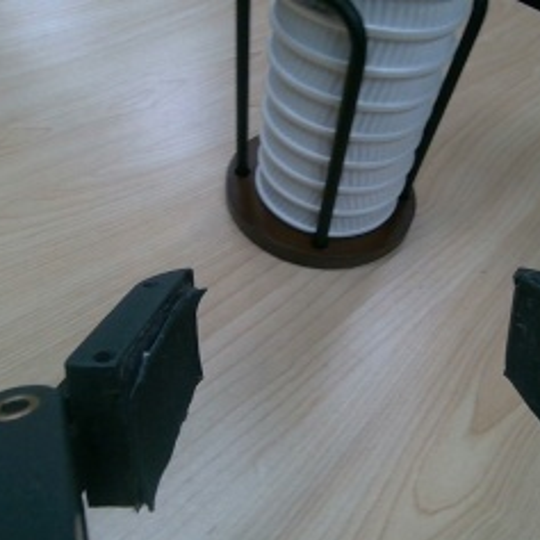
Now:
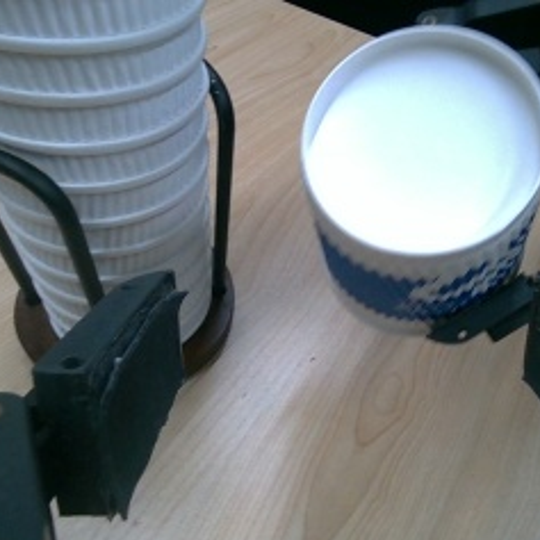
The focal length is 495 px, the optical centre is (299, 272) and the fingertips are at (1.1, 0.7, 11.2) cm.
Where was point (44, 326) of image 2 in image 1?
[253, 197]
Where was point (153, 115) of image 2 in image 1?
out of view
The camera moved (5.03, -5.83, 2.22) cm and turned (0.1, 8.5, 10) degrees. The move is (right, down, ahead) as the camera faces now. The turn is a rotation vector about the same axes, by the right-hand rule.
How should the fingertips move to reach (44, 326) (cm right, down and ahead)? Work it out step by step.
Match in image 1: (253, 197)
Lens distortion: small
Without the rotation = (253, 197) rotated by (-0.1, -8.5, -10) degrees = (165, 212)
Shift in x = 165 - 44 = 121 px
Pixels from centre = 165 - 299 = -134 px
Depth = (focal length * move right - pixels from centre * move ahead) / shift = (495 * 5.03 - (-134) * 2.22) / 121 = (2489.85 - (-297.48)) / 121 = 2787.33 / 121 = 23.0 cm
Right of the camera = (x - centre x) * depth / focal length = (44 - 299) * 23.0 / 495 = -11.8 cm
Down from the camera = (y - centre y) * depth / focal length = (326 - 272) * 23.0 / 495 = 2.5 cm
From the fingertips = (right, down, depth) - fingertips = (-11.8, 2.5, 23.0) - (1.1, 0.7, 11.2) = (-12.9, 1.8, 11.8) cm
Between the fingers? no
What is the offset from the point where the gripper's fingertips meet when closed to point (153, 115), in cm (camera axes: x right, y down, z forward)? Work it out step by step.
Match in image 1: out of view, so can't triangulate
Estimated depth ~ 14.3 cm
Right of the camera = (x - centre x) * depth / focal length = (153 - 299) * 14.3 / 495 = -4.2 cm
Down from the camera = (y - centre y) * depth / focal length = (115 - 272) * 14.3 / 495 = -4.5 cm
From the fingertips = (right, down, depth) - fingertips = (-4.2, -4.5, 14.3) - (1.1, 0.7, 11.2) = (-5.3, -5.2, 3.1) cm
Between the fingers? no
